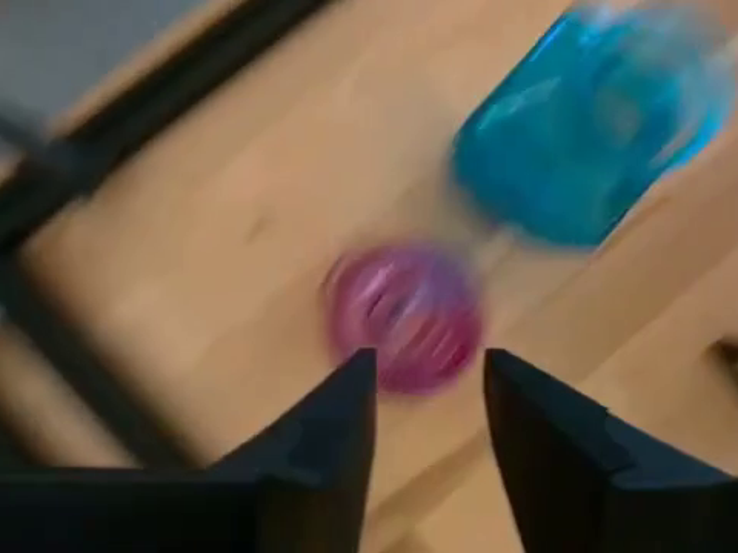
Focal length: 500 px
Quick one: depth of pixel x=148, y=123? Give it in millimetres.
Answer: Roughly 251 millimetres
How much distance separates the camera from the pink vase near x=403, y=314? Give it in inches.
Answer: Roughly 10.0 inches
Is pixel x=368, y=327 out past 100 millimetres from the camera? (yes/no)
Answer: Yes
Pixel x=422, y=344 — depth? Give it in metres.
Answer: Roughly 0.254 metres
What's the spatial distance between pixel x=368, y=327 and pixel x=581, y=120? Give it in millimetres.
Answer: Roughly 144 millimetres
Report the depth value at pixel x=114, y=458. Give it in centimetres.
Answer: Roughly 24.9 centimetres
